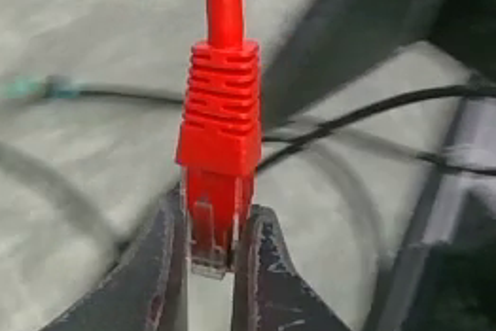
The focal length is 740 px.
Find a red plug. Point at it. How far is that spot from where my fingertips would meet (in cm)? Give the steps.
Where the fingertips would meet: at (225, 221), depth ≈ 14.9 cm
Red plug: at (222, 118), depth ≈ 12.9 cm
Forward = object depth - fingertip depth = 12.9 - 14.9 = -2.0 cm
Right of the fingertips ≈ 0.0 cm
Down from the fingertips ≈ -2.0 cm
Total distance = sqrt(forward^2 + right^2 + down^2) = sqrt((-2.0)^2 + 0.0^2 + (-2.0)^2) = 2.8 cm
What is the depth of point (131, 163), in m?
0.454
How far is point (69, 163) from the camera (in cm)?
43.0
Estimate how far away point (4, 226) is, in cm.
38.9
